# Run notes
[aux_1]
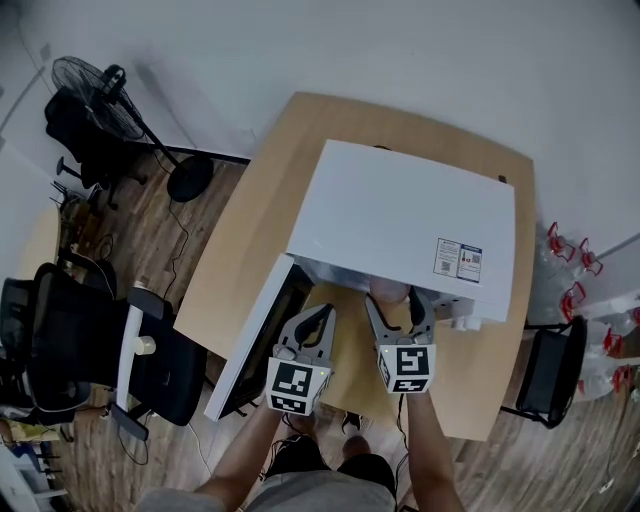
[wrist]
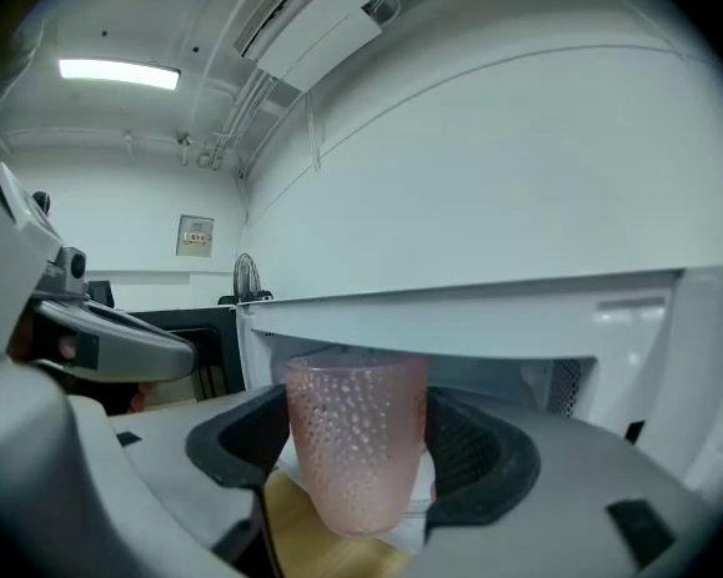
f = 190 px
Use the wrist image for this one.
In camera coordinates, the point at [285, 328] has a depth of fifteen centimetres.
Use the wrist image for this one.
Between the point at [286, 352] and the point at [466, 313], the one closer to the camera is the point at [466, 313].
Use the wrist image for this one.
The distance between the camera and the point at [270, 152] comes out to one hundred eighty-seven centimetres.
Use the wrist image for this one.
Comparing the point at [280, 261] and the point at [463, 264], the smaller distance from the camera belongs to the point at [463, 264].
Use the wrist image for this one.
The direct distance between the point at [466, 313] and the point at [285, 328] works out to thirteen centimetres.
